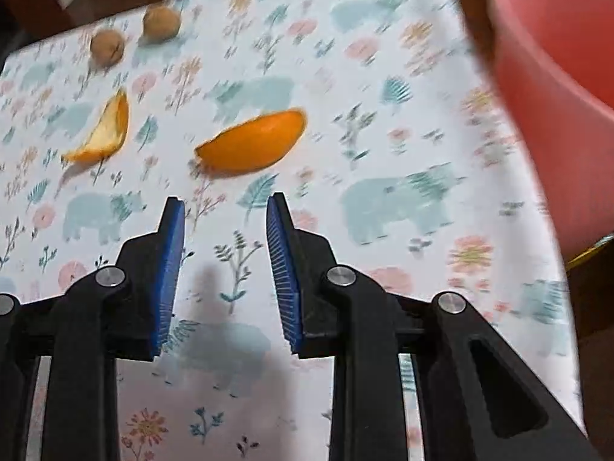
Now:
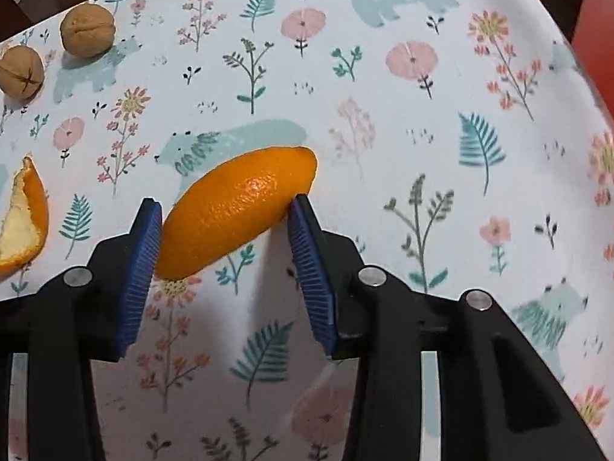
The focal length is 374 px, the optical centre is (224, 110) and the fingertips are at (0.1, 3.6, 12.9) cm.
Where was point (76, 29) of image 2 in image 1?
[155, 20]
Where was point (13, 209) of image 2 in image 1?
[100, 124]
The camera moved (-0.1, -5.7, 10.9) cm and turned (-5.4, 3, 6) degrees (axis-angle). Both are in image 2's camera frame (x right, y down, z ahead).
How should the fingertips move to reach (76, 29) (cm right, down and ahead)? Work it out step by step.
Match in image 1: (155, 20)
Lens distortion: too large to triangulate
Depth ≈ 20.6 cm
Right of the camera ≈ -8.8 cm
Down from the camera ≈ -4.8 cm
From the fingertips = (right, down, depth) - fingertips = (-8.8, -4.8, 20.6) - (0.1, 3.6, 12.9) = (-8.9, -8.4, 7.7) cm
Would the fingertips close on that exact spot? no
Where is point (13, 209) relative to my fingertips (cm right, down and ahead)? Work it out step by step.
Match in image 1: (100, 124)
Lens distortion: too large to triangulate
Depth ≈ 16.7 cm
Right of the camera ≈ -11.0 cm
Down from the camera ≈ 5.2 cm
From the fingertips = (right, down, depth) - fingertips = (-11.0, 5.2, 16.7) - (0.1, 3.6, 12.9) = (-11.1, 1.6, 3.8) cm
Would the fingertips close on that exact spot? no
